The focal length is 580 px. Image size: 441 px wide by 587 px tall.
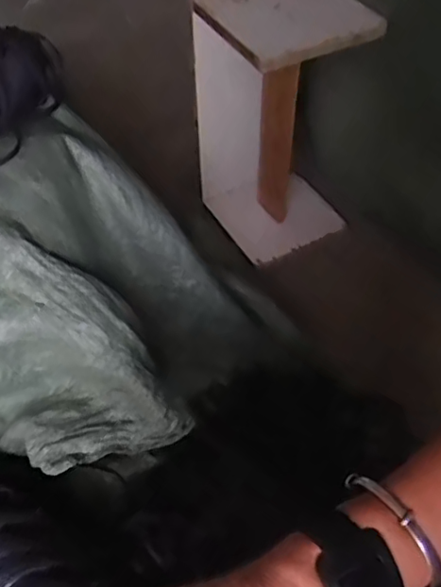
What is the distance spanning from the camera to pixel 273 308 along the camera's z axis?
3.087 feet

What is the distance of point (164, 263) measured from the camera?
2.776 ft

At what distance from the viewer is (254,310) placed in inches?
36.62

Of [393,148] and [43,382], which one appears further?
[393,148]

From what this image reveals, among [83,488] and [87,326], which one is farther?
[83,488]

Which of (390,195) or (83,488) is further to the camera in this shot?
(390,195)

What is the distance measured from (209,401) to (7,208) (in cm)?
40.1

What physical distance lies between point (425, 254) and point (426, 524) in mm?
779

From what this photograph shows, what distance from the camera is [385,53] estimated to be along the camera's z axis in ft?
3.160

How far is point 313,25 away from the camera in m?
0.837

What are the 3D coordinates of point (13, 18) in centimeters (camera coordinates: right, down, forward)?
(-68.1, -90.7, 190.3)

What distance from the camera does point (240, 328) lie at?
2.935 ft

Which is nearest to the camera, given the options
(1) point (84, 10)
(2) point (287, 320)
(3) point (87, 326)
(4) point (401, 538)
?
(4) point (401, 538)

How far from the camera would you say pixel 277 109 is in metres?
0.991

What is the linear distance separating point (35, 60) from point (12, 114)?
3.61 inches

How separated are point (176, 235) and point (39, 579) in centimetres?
46.5

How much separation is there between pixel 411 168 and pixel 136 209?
58.9cm

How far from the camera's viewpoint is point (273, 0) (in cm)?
84.3

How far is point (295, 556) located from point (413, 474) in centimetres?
7.5

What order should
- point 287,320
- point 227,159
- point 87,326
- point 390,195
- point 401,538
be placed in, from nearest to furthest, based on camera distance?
point 401,538 < point 87,326 < point 287,320 < point 227,159 < point 390,195

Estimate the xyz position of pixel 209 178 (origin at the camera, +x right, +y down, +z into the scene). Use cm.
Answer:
(-2.2, -22.4, 112.7)

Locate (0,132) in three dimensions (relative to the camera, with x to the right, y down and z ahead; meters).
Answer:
(-0.277, -0.202, 0.728)

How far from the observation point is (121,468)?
755mm
